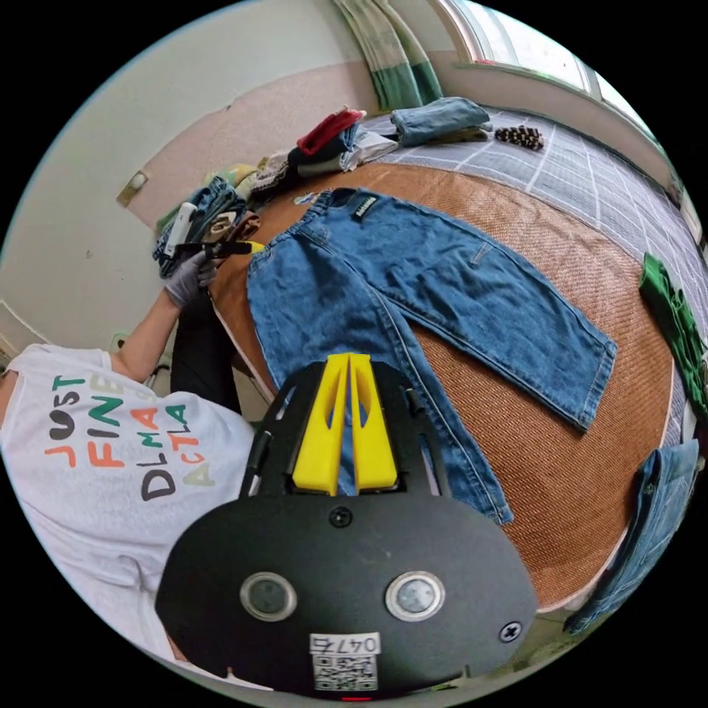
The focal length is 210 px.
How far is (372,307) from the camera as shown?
0.872 feet

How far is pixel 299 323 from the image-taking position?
32.1 centimetres

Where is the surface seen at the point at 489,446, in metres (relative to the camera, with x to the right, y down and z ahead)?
(0.147, 0.095, 0.189)

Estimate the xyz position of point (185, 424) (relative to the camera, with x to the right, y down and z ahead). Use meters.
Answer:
(-0.306, 0.114, 0.285)

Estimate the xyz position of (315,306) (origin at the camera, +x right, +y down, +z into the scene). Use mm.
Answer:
(-65, -86, 317)

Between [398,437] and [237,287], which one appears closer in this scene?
[398,437]

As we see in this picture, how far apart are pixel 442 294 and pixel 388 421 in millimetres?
240

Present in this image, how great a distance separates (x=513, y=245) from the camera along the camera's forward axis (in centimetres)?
24.9

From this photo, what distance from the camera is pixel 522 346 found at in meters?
0.207

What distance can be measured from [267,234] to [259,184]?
0.356 meters

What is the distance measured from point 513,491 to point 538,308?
0.763 ft

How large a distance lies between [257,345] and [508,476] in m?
0.425

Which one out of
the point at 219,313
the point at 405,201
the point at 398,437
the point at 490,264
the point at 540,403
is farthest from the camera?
the point at 219,313

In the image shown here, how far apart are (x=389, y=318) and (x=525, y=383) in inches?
7.30

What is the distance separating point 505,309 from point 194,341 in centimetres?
65.0

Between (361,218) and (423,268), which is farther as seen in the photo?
(361,218)

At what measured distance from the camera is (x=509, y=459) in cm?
17.6

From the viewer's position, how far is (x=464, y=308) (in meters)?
0.246

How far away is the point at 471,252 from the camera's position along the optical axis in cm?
26.8

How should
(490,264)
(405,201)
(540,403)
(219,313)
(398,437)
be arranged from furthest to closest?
1. (219,313)
2. (405,201)
3. (490,264)
4. (540,403)
5. (398,437)

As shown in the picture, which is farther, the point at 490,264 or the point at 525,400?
the point at 490,264

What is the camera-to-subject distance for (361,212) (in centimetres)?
36.8

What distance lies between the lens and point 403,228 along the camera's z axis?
0.327 m
